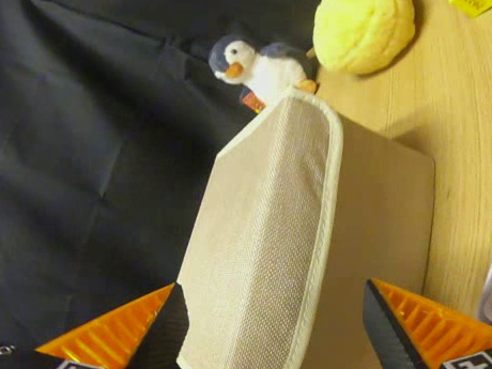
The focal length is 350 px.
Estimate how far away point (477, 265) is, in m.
0.218
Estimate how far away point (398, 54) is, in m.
0.450
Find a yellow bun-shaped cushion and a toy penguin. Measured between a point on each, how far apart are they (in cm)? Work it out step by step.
Yellow bun-shaped cushion: pixel (362, 22), depth ≈ 38.8 cm
Toy penguin: pixel (272, 68), depth ≈ 63.0 cm
Difference in the image plane ≈ 10.8 cm
Depth difference = 63.0 - 38.8 = 24.2 cm
Distance = √(difference in the image plane² + depth difference²) = √(10.8² + 24.2²) = 26.5 cm
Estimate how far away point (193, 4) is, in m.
0.851
